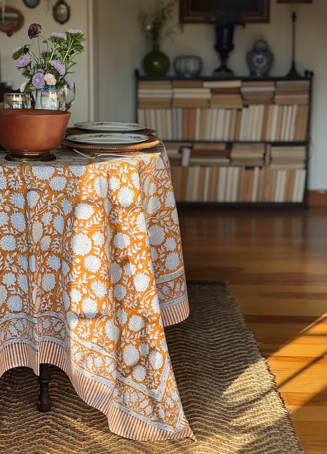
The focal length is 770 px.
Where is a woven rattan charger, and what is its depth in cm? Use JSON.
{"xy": [111, 147], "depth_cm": 253.5}
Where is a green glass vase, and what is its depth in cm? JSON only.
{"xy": [156, 63], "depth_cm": 481.2}
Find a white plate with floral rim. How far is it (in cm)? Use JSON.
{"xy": [108, 139], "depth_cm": 261.3}
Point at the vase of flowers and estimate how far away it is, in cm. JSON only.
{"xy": [47, 61], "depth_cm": 264.4}
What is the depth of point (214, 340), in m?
3.041
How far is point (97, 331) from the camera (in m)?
2.426
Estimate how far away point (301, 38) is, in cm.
493.7
